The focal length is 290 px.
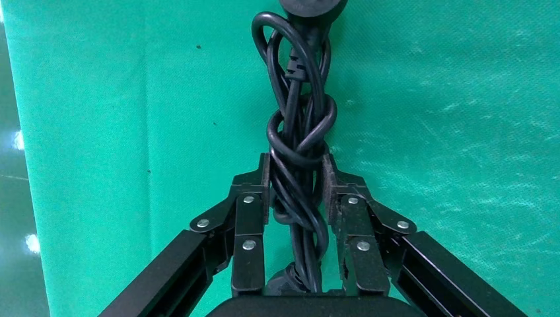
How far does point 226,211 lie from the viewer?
0.119 meters

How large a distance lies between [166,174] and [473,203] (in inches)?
8.39

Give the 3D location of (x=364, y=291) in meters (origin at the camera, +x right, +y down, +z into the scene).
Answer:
(0.024, 0.037, 0.082)

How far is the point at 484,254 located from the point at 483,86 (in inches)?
3.92

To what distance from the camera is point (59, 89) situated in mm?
240

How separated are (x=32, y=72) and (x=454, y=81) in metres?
0.323

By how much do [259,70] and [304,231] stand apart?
10.5 cm

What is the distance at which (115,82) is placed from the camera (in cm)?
22.2

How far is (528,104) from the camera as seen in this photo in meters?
0.150

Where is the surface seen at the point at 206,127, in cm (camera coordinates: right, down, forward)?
(-5.4, -2.5, 20.7)

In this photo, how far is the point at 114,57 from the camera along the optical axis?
0.217m

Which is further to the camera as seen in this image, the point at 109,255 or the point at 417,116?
the point at 109,255

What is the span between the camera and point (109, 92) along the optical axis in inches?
8.88

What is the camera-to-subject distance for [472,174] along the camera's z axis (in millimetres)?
165

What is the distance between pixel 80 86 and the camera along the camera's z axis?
23.3cm

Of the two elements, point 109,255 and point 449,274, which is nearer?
point 449,274

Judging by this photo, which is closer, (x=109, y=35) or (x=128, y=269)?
(x=109, y=35)
